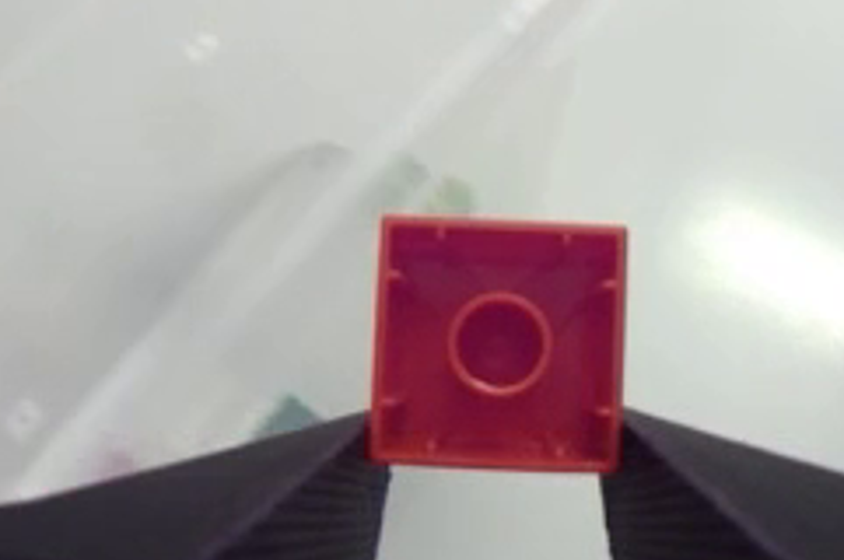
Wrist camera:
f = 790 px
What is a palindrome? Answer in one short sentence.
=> A palindrome is a word or phrase that reads the same forwards and backwards.
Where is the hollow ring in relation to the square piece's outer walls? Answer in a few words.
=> Inside them, in the middle
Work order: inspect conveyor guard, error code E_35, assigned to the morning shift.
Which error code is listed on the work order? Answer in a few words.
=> E_35
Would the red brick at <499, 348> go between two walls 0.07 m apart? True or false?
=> true
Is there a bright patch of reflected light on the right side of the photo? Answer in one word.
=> Yes
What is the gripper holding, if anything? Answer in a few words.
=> A red toy brick
